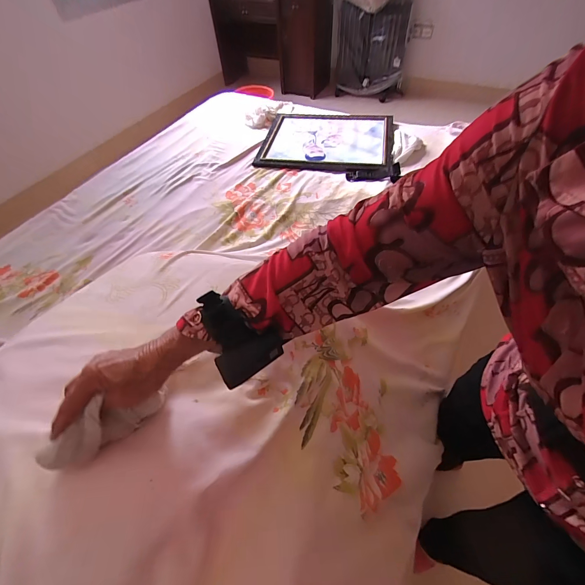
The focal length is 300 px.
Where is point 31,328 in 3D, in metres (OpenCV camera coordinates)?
(-0.453, 0.063, 0.527)

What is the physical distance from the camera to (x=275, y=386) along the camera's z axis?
41.6 centimetres

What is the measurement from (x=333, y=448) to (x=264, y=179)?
1.139 metres

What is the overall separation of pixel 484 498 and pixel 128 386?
766 mm

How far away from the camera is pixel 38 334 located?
19.51 inches

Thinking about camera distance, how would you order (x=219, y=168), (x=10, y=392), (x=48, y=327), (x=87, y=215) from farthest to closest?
1. (x=219, y=168)
2. (x=87, y=215)
3. (x=48, y=327)
4. (x=10, y=392)

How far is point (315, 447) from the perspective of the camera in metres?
0.431

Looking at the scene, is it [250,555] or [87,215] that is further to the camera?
[87,215]

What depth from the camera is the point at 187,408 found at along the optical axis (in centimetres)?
38.2

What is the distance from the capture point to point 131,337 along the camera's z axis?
0.449m

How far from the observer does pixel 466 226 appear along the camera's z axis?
0.697 feet

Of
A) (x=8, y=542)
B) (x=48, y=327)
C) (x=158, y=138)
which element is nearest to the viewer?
(x=8, y=542)

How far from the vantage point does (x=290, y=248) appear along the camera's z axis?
323 mm

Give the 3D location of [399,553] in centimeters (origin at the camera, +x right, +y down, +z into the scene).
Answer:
(17.5, 42.7, 49.7)

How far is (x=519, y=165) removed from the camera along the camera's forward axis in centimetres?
17.7

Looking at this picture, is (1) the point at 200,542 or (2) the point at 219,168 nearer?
(1) the point at 200,542

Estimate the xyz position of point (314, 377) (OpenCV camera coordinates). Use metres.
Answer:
(0.032, 0.125, 0.446)

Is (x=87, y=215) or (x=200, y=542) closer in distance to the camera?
(x=200, y=542)

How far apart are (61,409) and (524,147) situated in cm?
43.0

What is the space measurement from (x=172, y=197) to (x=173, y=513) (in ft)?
3.917

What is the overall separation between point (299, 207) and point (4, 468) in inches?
40.88

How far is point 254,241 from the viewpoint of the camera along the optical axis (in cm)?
102.1

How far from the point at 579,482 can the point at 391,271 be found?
25.4 cm
